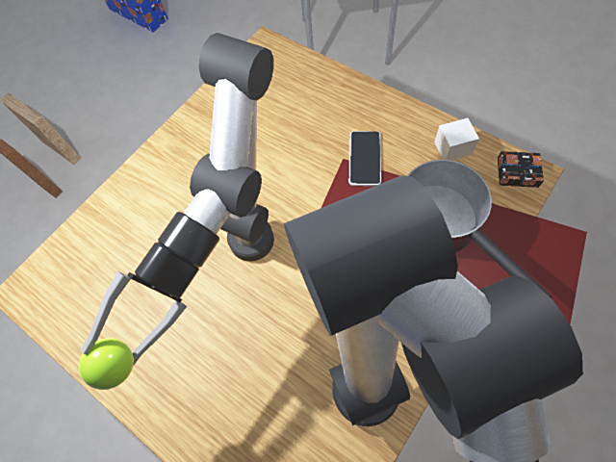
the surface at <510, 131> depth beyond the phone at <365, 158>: 100 centimeters
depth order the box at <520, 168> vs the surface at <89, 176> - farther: the surface at <89, 176>
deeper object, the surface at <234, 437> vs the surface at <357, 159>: the surface at <357, 159>
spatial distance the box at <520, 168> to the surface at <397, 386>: 55 centimeters
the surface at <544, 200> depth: 93 centimeters
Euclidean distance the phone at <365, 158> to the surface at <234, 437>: 63 centimeters
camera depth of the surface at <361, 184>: 97 centimeters
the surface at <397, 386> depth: 66 centimeters
